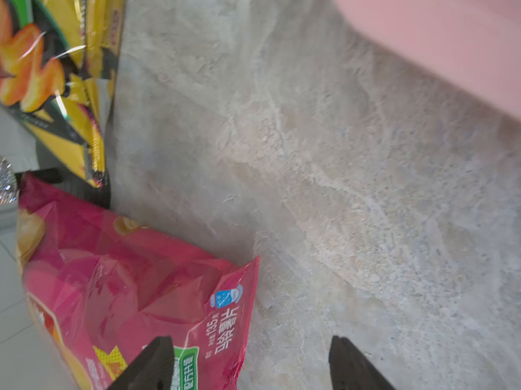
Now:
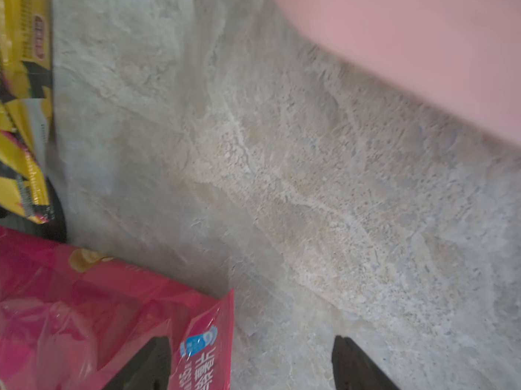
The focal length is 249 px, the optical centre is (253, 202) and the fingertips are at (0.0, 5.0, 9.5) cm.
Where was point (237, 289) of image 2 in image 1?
[261, 261]
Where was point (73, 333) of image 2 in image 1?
[118, 281]
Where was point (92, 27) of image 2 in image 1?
[158, 22]
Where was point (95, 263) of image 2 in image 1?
[135, 229]
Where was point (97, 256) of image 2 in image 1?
[136, 224]
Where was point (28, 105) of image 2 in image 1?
[99, 84]
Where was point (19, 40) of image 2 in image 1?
[101, 29]
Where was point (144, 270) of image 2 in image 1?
[177, 239]
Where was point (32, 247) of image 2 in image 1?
[84, 209]
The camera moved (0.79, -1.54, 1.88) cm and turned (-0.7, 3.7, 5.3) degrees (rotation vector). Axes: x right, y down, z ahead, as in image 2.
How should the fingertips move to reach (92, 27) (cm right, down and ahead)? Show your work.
In image 1: (158, 22)
Lens distortion: small
With the camera's turn undone = (158, 22) rotated by (0.7, -3.7, -5.3) degrees = (121, 23)
Parallax in x = 121 - 92 = 29 px
Pixels from centre = 121 - 253 = -132 px
Depth = (focal length × move right - pixels from centre × move ahead) / parallax = (249 × 0.79 - (-132) × 1.88) / 29 = (196.71 - (-248.16)) / 29 = 444.87 / 29 = 15.3 cm
Right of the camera ≈ -9.9 cm
Down from the camera ≈ -10.1 cm
From the fingertips = (right, down, depth) - fingertips = (-9.9, -10.1, 15.3) - (0.0, 5.0, 9.5) = (-9.9, -15.1, 5.8) cm
Is that point where the fingertips would close? no
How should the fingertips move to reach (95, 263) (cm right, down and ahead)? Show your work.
In image 1: (135, 229)
Lens distortion: small
With the camera's turn undone = (135, 229) rotated by (0.7, -3.7, -5.3) degrees = (118, 239)
Parallax in y = 239 - 263 = -24 px
Pixels from centre = 239 - 202 = 37 px
Depth = (focal length × move down - pixels from centre × move ahead) / parallax = (249 × (-1.54) - 37 × 1.88) / (-24) = (-383.46 - 69.56) / (-24) = -453.02 / (-24) = 18.9 cm
Right of the camera ≈ -12.0 cm
Down from the camera ≈ 4.3 cm
From the fingertips = (right, down, depth) - fingertips = (-12.0, 4.3, 18.9) - (0.0, 5.0, 9.5) = (-12.0, -0.7, 9.4) cm
Is that point where the fingertips would close? no
